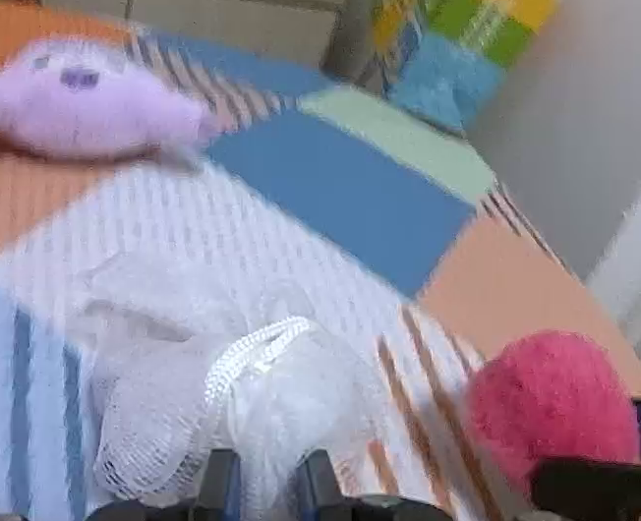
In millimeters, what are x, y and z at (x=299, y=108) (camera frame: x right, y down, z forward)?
(-12, -91, 436)

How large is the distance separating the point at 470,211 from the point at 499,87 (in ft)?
1.63

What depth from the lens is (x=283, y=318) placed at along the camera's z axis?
0.598ft

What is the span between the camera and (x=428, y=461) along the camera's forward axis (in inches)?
9.48

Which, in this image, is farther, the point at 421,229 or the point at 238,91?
the point at 238,91

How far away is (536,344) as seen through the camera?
216 mm

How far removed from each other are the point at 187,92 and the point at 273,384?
281mm

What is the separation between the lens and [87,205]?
281 mm

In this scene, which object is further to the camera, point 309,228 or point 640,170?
point 640,170

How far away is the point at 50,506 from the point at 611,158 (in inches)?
26.00

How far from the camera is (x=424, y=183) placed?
41.2cm

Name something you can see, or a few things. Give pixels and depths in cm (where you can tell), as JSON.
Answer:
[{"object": "patchwork bedspread", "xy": [335, 193], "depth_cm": 36.2}, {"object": "lilac plush toy", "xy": [80, 109], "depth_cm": 27.2}, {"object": "white mesh bath pouf", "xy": [247, 379]}]

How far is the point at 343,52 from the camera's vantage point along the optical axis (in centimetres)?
121.1

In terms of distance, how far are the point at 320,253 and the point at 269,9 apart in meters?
0.90

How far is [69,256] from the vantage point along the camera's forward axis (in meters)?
0.26

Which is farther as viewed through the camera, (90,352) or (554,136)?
(554,136)

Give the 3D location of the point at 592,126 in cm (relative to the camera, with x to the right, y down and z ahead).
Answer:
(28.4, -14.1, 72.3)

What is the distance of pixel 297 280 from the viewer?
291mm
